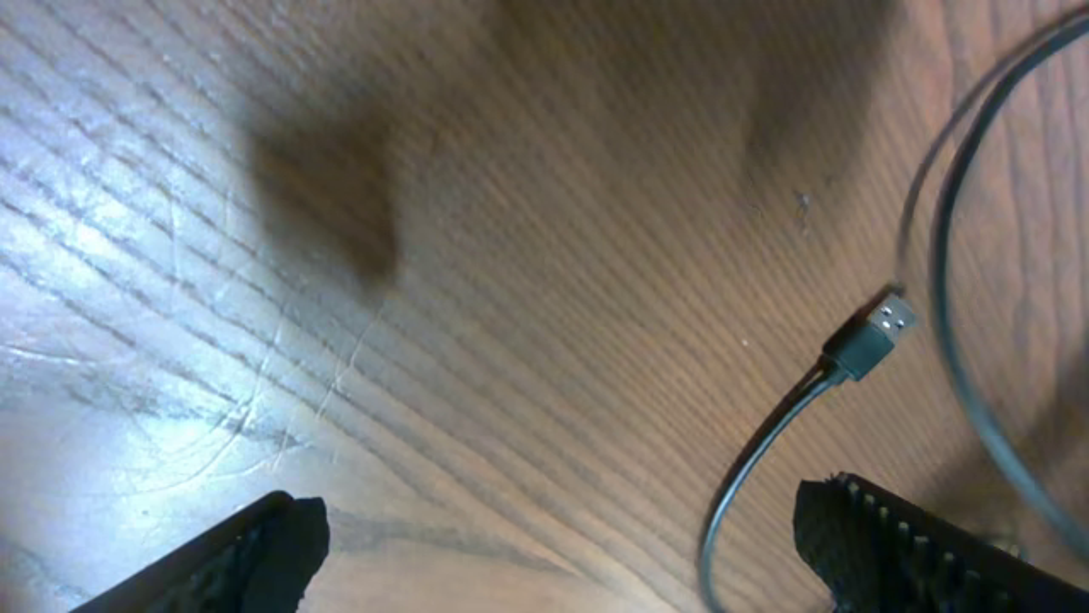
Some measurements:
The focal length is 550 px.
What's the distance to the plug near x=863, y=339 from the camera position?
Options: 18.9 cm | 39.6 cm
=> 18.9 cm
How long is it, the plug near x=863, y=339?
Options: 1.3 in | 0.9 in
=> 1.3 in
